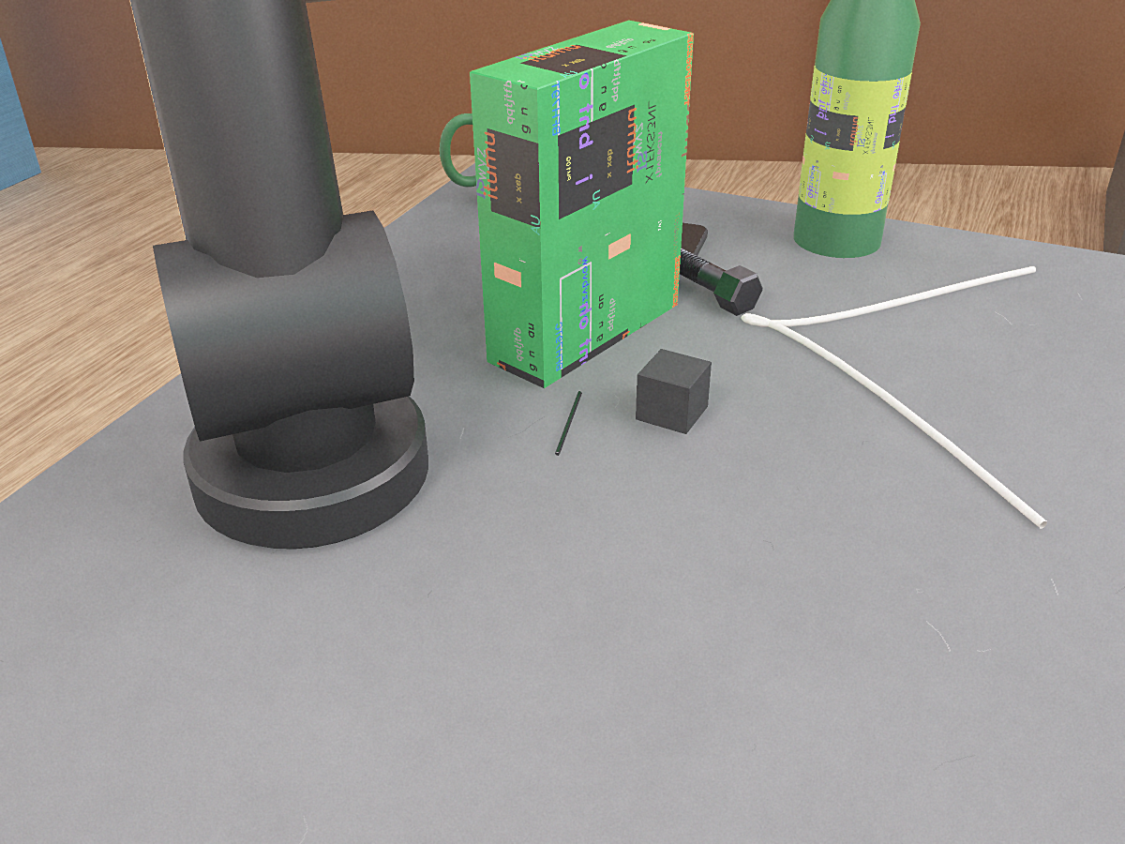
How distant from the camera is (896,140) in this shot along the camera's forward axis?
0.851 meters

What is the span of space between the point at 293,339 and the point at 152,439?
0.664ft

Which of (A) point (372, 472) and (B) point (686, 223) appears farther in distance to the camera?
(B) point (686, 223)

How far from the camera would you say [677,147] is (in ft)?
2.444

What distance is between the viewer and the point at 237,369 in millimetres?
534

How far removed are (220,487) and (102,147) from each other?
3397mm

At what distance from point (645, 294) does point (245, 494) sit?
1.124ft

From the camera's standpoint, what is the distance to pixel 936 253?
90.0 cm

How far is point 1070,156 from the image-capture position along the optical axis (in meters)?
3.297

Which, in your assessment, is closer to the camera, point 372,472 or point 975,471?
point 372,472

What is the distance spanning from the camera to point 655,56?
68.6cm

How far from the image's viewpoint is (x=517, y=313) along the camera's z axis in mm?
711

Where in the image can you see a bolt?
(725,285)

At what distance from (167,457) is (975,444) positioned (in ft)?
1.697

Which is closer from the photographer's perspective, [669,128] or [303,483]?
[303,483]

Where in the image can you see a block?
(672,390)

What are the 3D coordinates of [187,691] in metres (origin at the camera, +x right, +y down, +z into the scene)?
(-0.183, 0.131, 0.509)

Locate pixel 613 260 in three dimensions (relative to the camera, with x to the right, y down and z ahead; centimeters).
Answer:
(3.6, -11.4, 73.5)

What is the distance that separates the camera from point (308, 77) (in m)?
0.531
